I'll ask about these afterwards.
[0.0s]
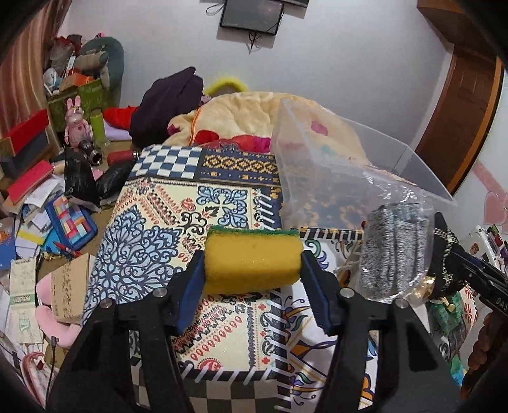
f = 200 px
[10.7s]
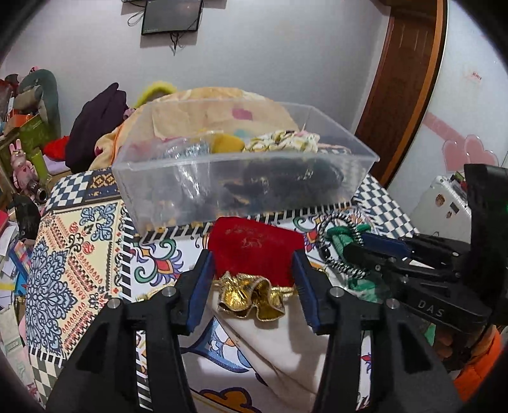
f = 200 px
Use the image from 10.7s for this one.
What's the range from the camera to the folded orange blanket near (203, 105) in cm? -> 23.6
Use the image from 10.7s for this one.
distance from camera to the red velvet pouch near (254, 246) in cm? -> 12.5
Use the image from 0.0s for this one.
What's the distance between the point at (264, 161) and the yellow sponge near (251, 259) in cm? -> 17.3
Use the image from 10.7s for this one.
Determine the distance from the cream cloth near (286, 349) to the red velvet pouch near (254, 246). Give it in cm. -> 7.1
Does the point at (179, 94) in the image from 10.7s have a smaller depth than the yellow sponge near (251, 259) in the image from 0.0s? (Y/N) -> N
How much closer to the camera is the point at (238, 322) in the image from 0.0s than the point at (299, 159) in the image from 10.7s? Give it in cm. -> 3.8
